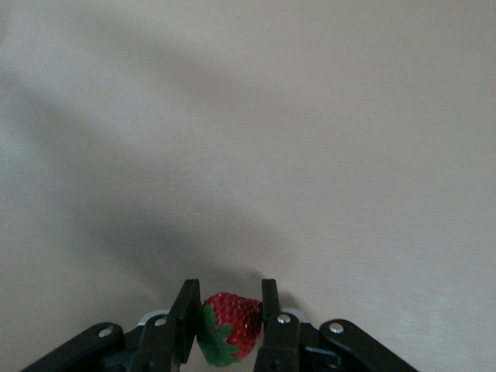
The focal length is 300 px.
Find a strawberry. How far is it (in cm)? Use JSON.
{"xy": [229, 318], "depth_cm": 13.8}
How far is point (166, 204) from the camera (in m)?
0.193
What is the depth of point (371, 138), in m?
0.185
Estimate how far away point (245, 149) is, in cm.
19.6
